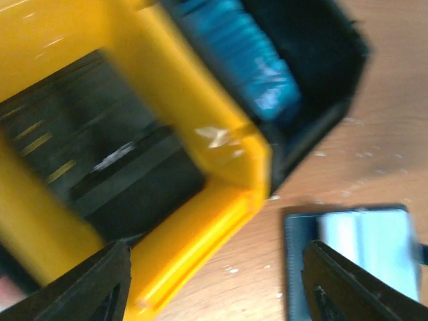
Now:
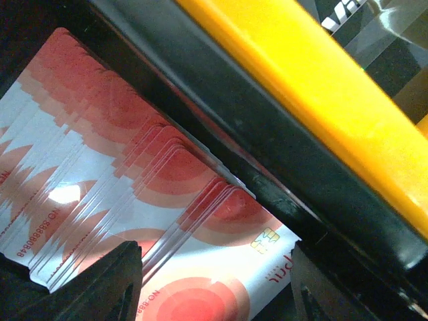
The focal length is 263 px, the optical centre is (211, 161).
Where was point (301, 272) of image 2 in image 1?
on the gripper
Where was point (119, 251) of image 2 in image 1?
on the gripper
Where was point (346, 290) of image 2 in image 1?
on the gripper
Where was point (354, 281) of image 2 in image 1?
on the gripper
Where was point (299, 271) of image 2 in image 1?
on the gripper
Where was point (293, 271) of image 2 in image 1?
on the gripper
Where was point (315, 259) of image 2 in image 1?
on the gripper
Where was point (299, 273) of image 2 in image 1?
on the gripper
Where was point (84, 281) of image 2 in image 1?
on the gripper
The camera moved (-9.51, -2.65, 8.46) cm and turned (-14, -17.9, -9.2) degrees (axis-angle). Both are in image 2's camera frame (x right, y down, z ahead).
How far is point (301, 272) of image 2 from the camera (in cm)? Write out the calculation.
Match in image 1: it moves with the camera, so can't triangulate
Depth by eye ≈ 8.1 cm
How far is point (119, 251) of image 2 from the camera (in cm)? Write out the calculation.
Match in image 1: it moves with the camera, so can't triangulate
Depth by eye ≈ 8.2 cm
